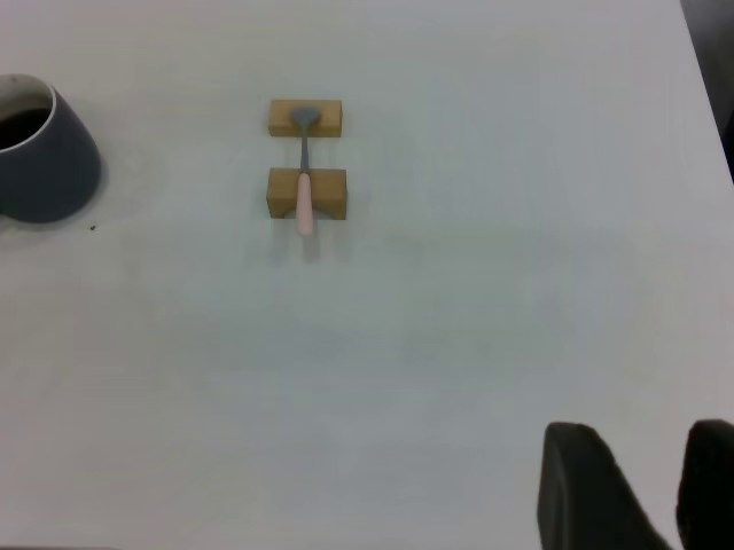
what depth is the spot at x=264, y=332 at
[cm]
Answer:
50.4 cm.
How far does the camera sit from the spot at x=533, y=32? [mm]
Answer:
646 mm.
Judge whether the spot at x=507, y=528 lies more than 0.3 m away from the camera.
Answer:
Yep.
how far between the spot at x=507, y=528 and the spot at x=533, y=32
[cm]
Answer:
44.0 cm.
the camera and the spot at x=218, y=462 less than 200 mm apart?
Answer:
Nope.
